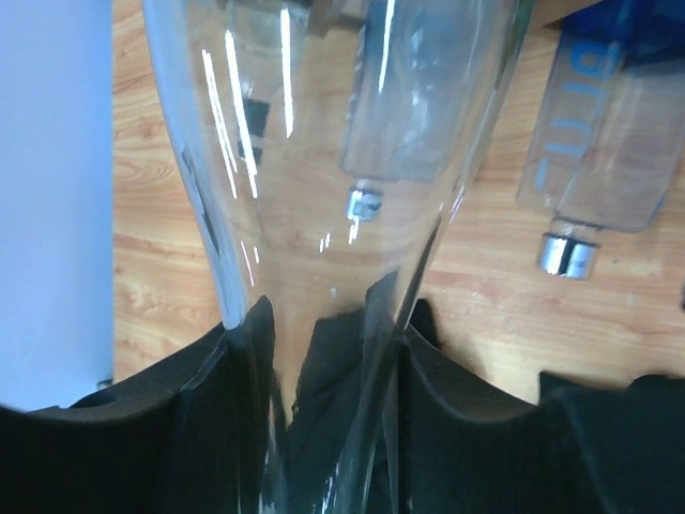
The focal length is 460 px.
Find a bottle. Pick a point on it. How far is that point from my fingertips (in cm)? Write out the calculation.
Where the fingertips would meet: at (318, 314), depth ≈ 14.9 cm
Bottle: at (629, 72), depth ≈ 28.4 cm
Ahead = object depth − fingertip depth = 28.4 − 14.9 = 13.5 cm
Right of the fingertips ≈ 18.9 cm
Down from the fingertips ≈ -13.3 cm
Straight-line distance = √(ahead² + right² + down²) = √(13.5² + 18.9² + (-13.3)²) = 26.8 cm
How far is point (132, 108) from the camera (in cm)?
71.5
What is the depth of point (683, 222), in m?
0.307
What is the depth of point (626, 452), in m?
0.031
